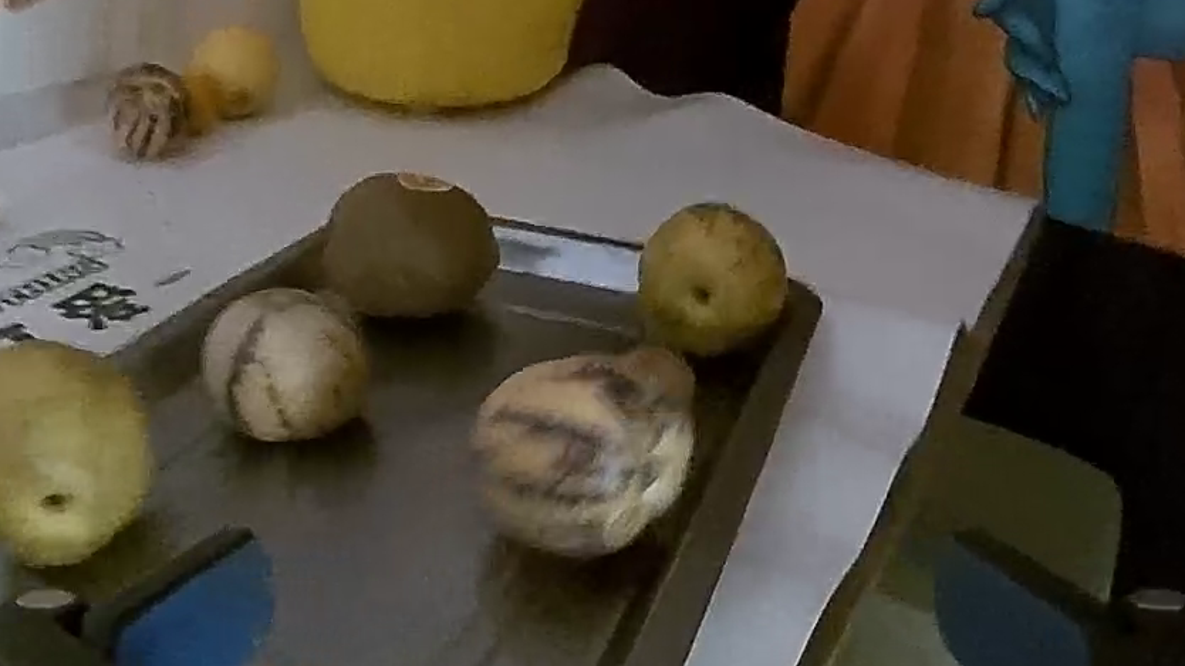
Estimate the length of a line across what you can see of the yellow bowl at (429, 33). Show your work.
True span ≈ 16.4 cm
Edge pixels: (299, 11), (572, 28)
Span in the image = √((572 − 299)² + (28 − 11)²) = 274 px
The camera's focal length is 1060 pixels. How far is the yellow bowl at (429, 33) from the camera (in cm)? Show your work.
Distance = focal length × true span ÷ span in the image = 1060 × 16.4 ÷ 274 = 63.4 cm
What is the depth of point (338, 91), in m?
0.653
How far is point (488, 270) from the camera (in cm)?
38.5
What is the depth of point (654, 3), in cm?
84.4
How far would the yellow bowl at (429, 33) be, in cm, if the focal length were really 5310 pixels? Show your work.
Distance = focal length × true span ÷ span in the image = 5310 × 16.4 ÷ 274 = 317.8 cm
